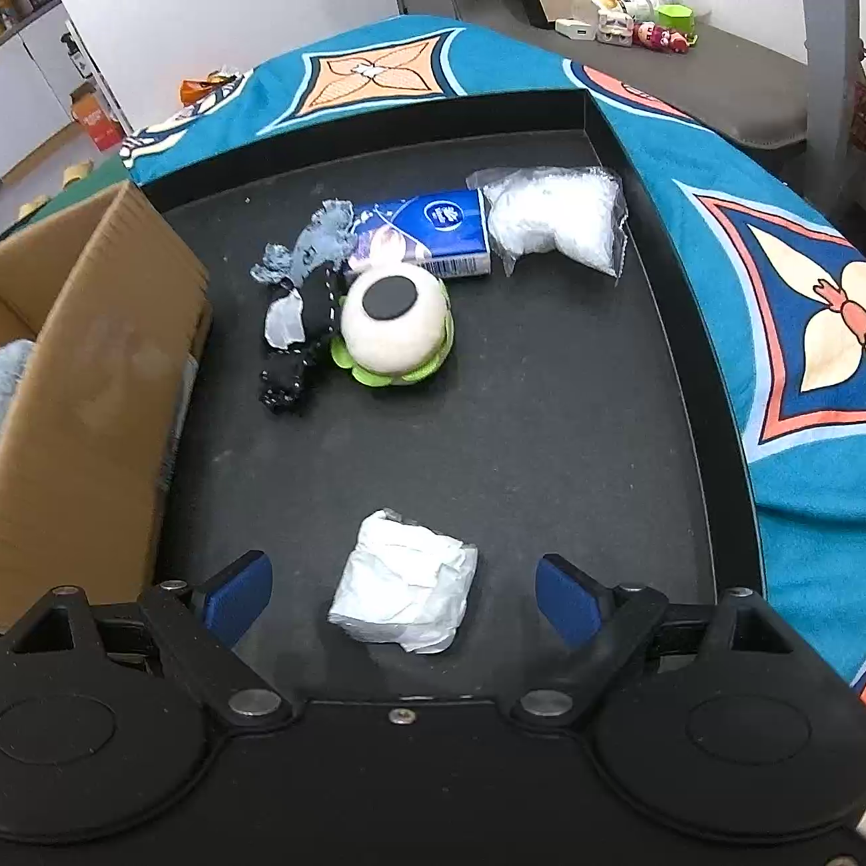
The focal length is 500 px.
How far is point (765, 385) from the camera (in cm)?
18.1
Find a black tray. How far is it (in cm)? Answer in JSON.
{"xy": [522, 433], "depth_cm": 19.4}
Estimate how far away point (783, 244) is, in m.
0.20
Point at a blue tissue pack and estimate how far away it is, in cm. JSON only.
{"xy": [429, 230], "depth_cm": 22.4}
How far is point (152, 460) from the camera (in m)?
0.19
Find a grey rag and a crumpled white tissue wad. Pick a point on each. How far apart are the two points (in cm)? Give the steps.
Grey rag: pixel (309, 250), depth ≈ 23.5 cm
Crumpled white tissue wad: pixel (406, 590), depth ≈ 14.9 cm
Offset in the image plane ≈ 15.0 cm
Depth offset = 23.5 − 14.9 = 8.6 cm
Distance = √(offset in the image plane² + depth offset²) = √(15.0² + 8.6²) = 17.3 cm
